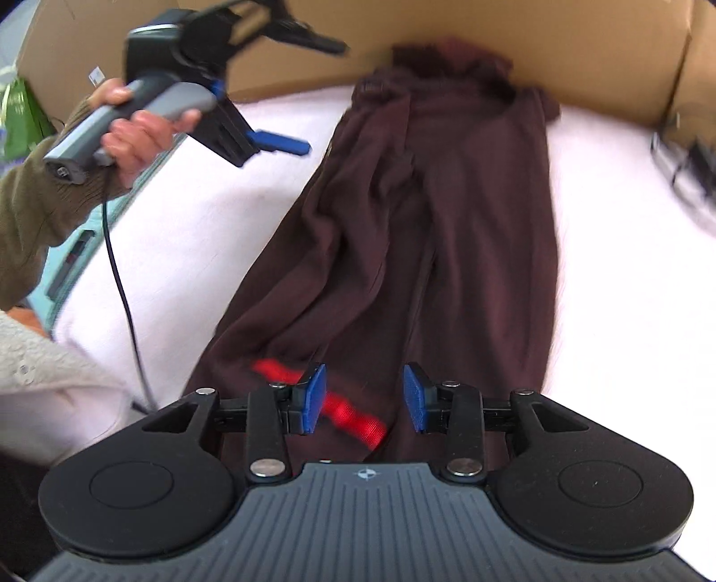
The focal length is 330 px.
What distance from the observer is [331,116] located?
373 millimetres

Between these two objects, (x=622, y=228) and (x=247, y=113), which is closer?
(x=622, y=228)

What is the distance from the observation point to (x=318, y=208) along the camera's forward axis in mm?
270

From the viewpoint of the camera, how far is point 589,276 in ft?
0.651

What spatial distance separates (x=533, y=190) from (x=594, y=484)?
23.5cm

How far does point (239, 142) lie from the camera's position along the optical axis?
235 millimetres

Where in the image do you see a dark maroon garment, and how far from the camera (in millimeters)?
[402,215], 249 millimeters

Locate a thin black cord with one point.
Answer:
(118, 276)

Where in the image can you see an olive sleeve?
(31,215)

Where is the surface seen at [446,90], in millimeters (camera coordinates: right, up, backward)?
(94, 248, -328)

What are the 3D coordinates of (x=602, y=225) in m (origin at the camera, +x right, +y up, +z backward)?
(0.190, 0.062, -0.216)

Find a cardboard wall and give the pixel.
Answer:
(559, 40)

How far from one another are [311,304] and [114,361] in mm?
222

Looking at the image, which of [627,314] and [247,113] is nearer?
[627,314]

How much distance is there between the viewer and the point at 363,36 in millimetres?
333

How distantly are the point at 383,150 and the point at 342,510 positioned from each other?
0.296 m

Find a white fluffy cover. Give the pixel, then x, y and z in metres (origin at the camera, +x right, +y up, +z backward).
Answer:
(188, 233), at (-0.195, 0.075, -0.324)

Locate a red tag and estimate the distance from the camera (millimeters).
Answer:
[339, 410], 187 millimeters

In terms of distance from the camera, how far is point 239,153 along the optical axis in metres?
0.244

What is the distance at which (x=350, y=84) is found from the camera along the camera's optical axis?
0.410 metres

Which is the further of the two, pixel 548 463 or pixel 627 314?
pixel 627 314

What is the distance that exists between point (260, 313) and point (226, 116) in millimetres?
154

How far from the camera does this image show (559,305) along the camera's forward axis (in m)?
0.193
